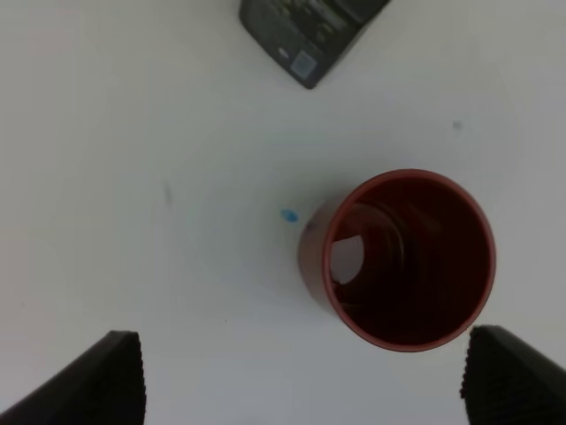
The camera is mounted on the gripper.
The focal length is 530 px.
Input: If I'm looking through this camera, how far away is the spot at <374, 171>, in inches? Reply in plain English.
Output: The spot at <374, 171> sits 12.6 inches from the camera.
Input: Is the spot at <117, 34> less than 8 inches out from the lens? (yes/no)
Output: No.
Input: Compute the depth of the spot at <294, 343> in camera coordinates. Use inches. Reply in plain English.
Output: The spot at <294, 343> is at a depth of 12.1 inches.
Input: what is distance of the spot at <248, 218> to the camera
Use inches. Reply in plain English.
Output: By my estimate, the spot at <248, 218> is 12.0 inches from the camera.
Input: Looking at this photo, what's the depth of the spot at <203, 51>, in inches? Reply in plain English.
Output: The z-distance from the camera to the spot at <203, 51> is 12.0 inches.
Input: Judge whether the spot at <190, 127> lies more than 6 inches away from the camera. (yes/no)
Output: Yes.
